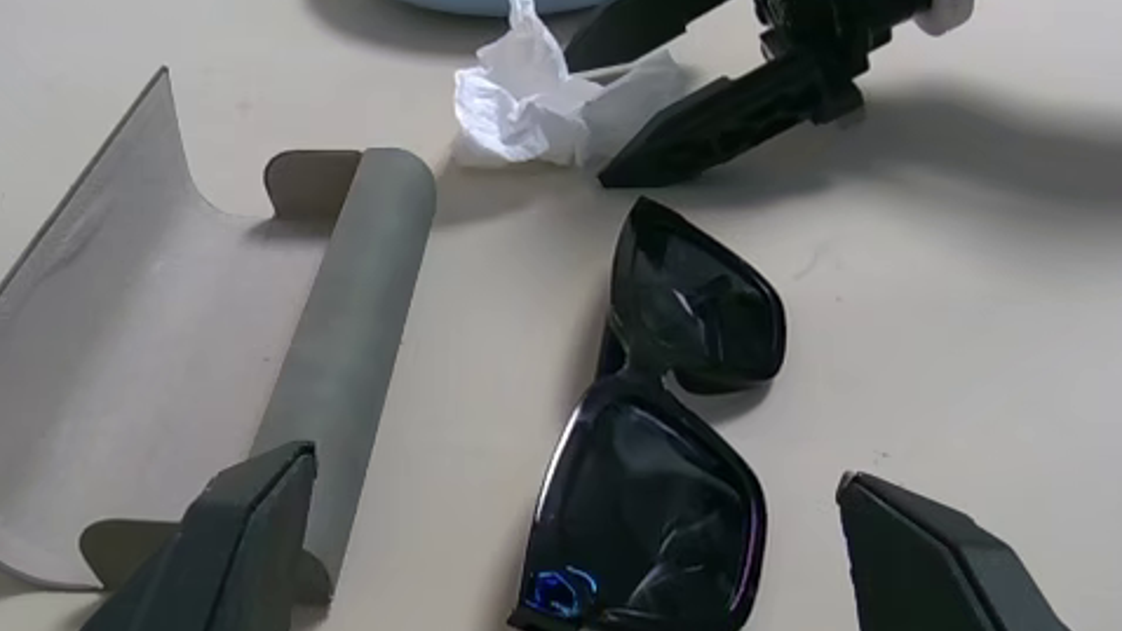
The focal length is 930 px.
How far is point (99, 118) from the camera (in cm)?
38.2
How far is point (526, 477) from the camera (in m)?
0.240
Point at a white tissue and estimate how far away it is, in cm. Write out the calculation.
Position in the image: (522, 109)
Endpoints: (466, 68), (631, 135)
Size in pixels = √((631 − 466)² + (135 − 68)²) = 178 px
Actual size ≈ 6.1 cm
Distance = focal length × actual size / size in pixels = 930 × 6.1 / 178 = 31.9 cm
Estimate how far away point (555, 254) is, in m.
0.301
